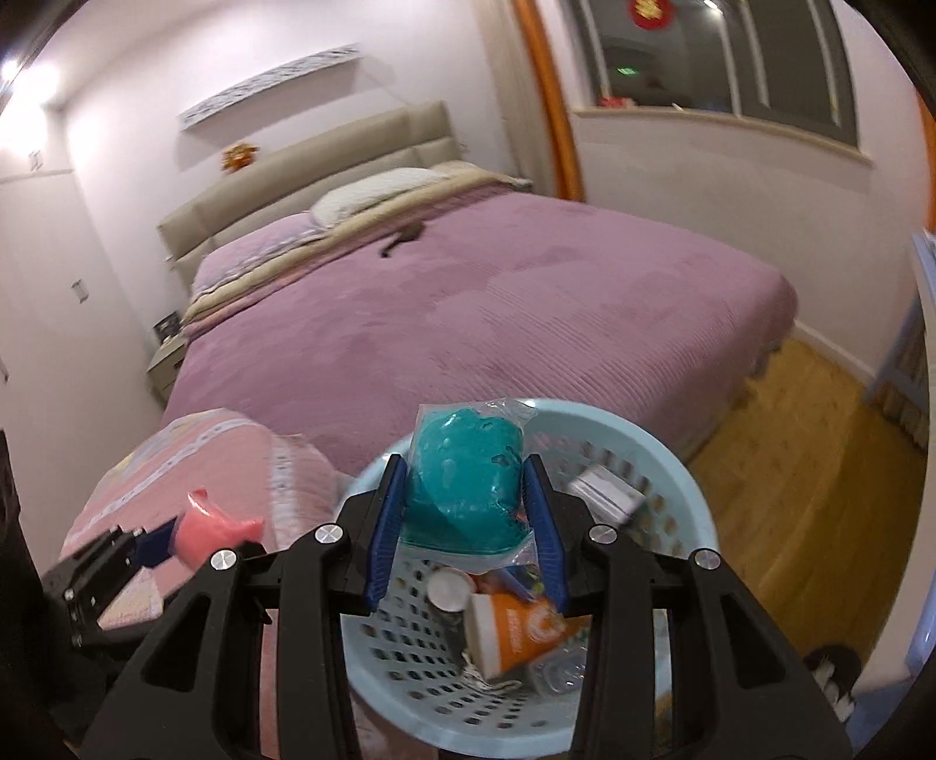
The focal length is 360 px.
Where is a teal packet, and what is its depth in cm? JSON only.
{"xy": [465, 489], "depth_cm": 10.8}
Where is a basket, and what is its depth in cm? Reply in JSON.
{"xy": [697, 509], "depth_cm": 19.1}
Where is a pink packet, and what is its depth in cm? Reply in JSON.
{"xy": [214, 529], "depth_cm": 12.6}
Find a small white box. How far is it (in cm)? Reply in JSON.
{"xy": [609, 494], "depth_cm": 25.3}
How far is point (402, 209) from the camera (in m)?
1.474
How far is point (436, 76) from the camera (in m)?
1.761
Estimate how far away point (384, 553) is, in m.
0.080
